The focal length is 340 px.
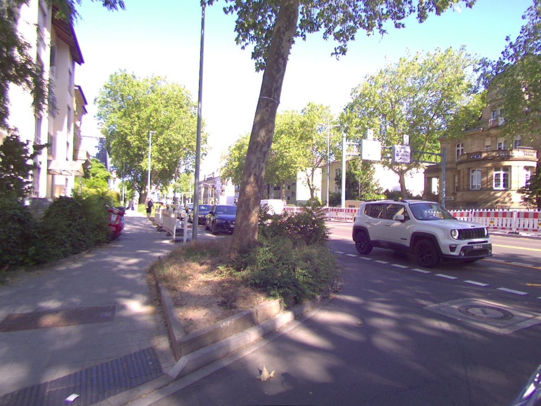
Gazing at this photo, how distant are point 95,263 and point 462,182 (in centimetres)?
4150

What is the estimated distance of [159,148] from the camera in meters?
48.1

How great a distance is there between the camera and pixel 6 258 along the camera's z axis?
20.6 ft

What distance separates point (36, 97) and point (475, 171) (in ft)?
133

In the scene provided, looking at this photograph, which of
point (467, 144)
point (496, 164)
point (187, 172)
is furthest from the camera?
point (187, 172)

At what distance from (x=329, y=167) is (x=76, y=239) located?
6582cm

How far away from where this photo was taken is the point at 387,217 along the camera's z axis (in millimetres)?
9767

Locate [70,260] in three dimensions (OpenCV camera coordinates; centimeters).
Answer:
(-451, 124, 775)

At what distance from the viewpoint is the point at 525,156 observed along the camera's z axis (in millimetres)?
33303

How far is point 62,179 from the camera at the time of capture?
1001 inches

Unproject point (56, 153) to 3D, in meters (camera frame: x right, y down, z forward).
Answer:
(-15.75, -3.51, 25.28)

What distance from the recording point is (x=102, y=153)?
5970cm

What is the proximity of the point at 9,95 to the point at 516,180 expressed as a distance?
133ft

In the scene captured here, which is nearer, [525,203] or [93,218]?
[93,218]

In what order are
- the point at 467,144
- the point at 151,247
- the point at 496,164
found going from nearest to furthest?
1. the point at 151,247
2. the point at 496,164
3. the point at 467,144

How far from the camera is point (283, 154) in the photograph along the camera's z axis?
55.5 metres

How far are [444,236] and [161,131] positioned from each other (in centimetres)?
4474

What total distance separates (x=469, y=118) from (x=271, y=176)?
4825cm

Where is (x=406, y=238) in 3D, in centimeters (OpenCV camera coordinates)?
(369, 91, 900)

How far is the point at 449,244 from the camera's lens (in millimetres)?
7895

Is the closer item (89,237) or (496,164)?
(89,237)

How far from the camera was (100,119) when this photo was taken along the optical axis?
53.3m

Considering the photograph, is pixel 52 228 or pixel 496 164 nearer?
pixel 52 228
